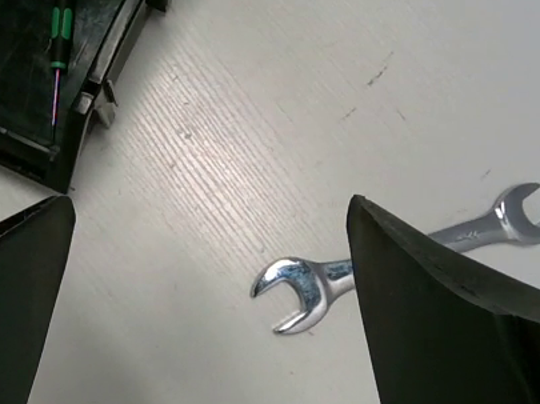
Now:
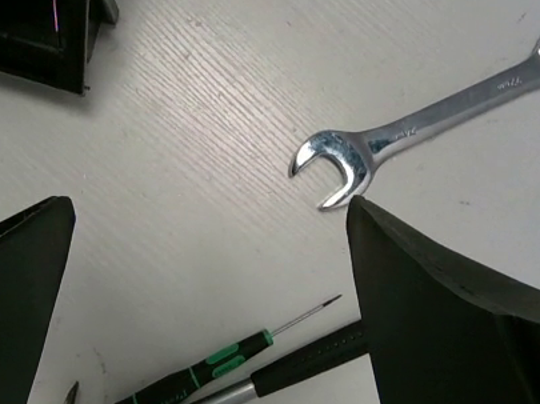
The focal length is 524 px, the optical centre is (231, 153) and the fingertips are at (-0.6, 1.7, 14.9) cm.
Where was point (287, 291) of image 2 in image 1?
out of view
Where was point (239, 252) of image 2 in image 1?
[191, 363]
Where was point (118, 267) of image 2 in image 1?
[73, 362]
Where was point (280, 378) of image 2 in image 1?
out of view
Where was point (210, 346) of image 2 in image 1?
out of view
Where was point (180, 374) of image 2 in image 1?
out of view
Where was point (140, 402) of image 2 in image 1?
out of view
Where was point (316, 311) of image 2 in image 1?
out of view
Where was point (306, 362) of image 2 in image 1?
out of view
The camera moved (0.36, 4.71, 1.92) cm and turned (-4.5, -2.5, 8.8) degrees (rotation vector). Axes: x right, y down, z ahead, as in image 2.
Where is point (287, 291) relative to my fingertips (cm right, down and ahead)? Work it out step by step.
Same point in image 1: out of view, so can't triangulate
Depth by eye ≈ 31.9 cm
Right of the camera = (x - centre x) · depth / focal length = (287 - 231) · 31.9 / 524 = 3.4 cm
Down from the camera = (y - centre y) · depth / focal length = (291 - 153) · 31.9 / 524 = 8.4 cm
Offset = (right, down, depth) - fingertips = (3.4, 8.4, 31.9) - (-0.6, 1.7, 14.9) = (4.0, 6.7, 17.0) cm
Between the fingers? no
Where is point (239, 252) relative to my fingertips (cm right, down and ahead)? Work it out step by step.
Same point in image 1: (191, 363)
Lens distortion: small
With the camera's turn undone = (191, 363) rotated by (4.5, 2.5, -8.8) degrees = (243, 318)
Disparity in y = 318 - 252 = 66 px
Pixels from centre = 318 - 153 = 165 px
Depth = (focal length · move down - pixels from centre · move ahead) / disparity = (524 · 4.71 - 165 · 1.92) / 66 = (2468.04 - 316.8) / 66 = 2151.24 / 66 = 32.6 cm
Right of the camera = (x - centre x) · depth / focal length = (239 - 231) · 32.6 / 524 = 0.5 cm
Down from the camera = (y - centre y) · depth / focal length = (252 - 153) · 32.6 / 524 = 6.2 cm
Offset = (right, down, depth) - fingertips = (0.5, 6.2, 32.6) - (-0.6, 1.7, 14.9) = (1.1, 4.5, 17.7) cm
Between the fingers? no
